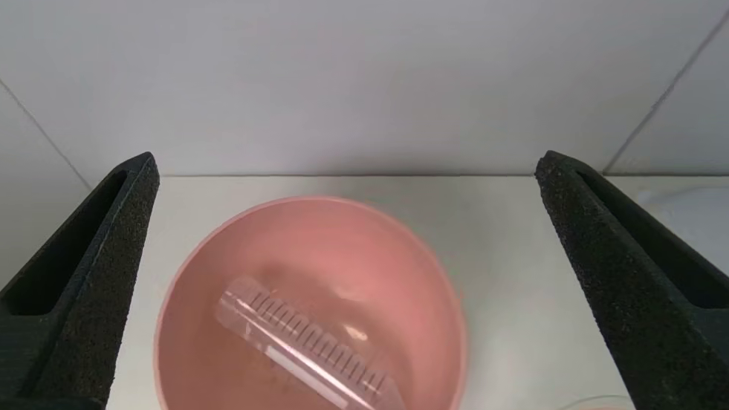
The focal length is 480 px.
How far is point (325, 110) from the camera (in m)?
0.307
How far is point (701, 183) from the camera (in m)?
0.344
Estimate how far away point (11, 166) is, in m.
0.352
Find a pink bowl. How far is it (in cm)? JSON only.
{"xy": [328, 251], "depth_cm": 29.4}
